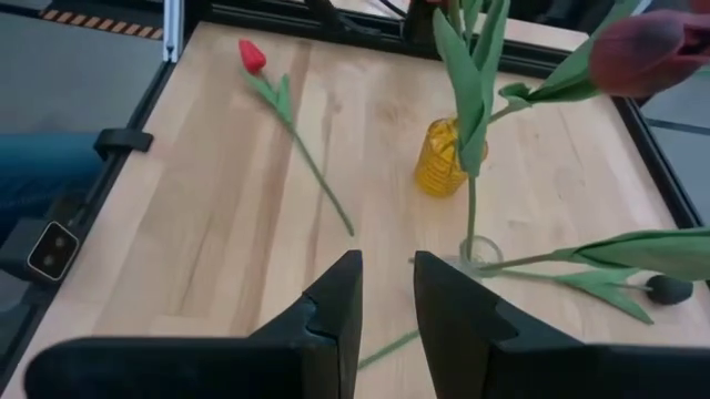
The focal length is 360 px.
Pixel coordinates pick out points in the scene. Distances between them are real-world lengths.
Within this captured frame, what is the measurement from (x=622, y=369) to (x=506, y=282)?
0.40 meters

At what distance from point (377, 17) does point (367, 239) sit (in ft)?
1.39

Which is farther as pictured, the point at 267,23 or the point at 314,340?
the point at 267,23

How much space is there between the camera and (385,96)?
543mm

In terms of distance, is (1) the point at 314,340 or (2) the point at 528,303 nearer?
(1) the point at 314,340

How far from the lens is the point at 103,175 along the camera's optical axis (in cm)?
40.1

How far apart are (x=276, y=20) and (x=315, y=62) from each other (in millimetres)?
102

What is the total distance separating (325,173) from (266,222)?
97 millimetres

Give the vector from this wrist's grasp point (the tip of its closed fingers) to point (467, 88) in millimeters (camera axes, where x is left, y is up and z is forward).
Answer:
(-43, 74, 65)

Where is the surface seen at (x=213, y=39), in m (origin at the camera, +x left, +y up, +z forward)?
(0.224, 0.252, 0.555)

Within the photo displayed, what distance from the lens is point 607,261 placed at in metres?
0.17

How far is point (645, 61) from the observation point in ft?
0.45

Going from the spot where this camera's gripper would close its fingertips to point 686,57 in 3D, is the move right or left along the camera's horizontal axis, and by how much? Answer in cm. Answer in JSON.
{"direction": "right", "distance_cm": 10.7}

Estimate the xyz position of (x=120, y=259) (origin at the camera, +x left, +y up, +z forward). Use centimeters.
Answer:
(23.6, -5.9, 35.4)

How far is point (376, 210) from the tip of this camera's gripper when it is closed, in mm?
323

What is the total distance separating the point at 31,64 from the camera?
1.56m

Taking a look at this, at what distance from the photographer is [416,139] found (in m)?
0.51

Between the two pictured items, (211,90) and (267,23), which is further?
(267,23)

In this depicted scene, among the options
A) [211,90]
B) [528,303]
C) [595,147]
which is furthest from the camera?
[595,147]

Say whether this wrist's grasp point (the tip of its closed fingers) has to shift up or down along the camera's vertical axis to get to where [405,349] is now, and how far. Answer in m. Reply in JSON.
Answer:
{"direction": "down", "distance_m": 0.126}

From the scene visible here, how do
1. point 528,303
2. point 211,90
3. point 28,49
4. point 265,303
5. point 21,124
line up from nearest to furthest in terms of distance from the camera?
point 265,303 → point 528,303 → point 211,90 → point 21,124 → point 28,49

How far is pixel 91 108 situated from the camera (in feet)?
4.84

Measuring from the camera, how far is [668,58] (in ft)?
0.42

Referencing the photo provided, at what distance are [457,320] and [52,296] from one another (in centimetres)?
39.7

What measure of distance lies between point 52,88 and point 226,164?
5.322 feet

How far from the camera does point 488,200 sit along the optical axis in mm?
465

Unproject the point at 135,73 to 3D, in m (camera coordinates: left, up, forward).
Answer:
(1.006, 0.580, 1.617)
